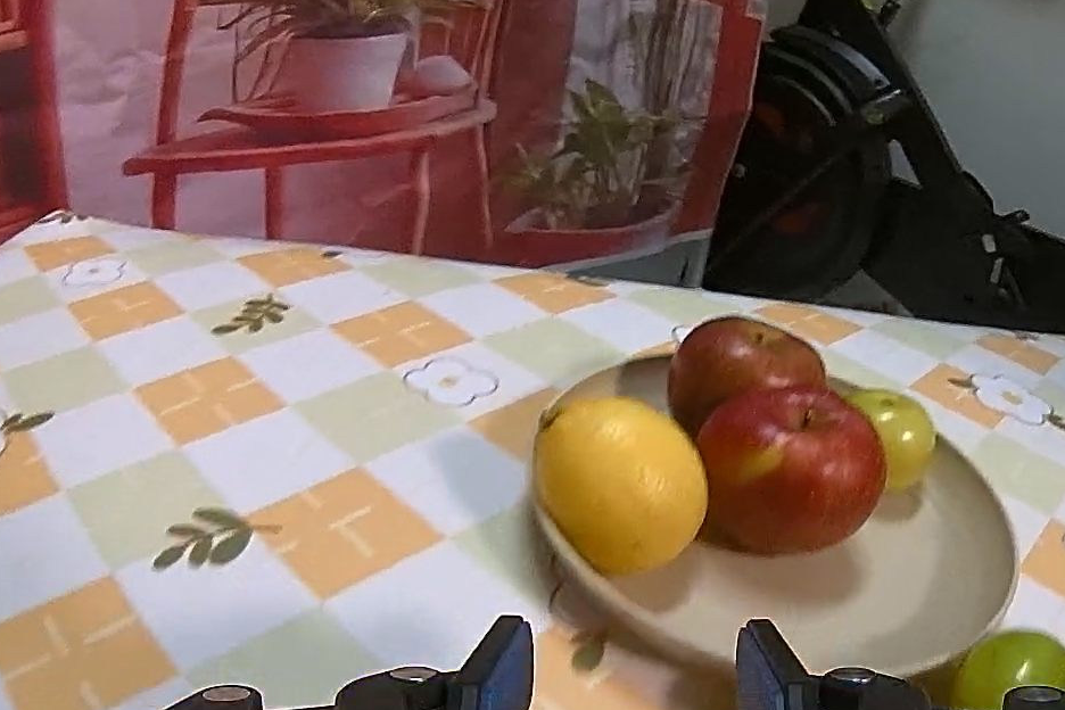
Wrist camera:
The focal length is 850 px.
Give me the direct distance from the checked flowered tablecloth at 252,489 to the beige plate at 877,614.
They're about 0.242 m apart.

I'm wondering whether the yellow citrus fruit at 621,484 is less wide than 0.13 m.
yes

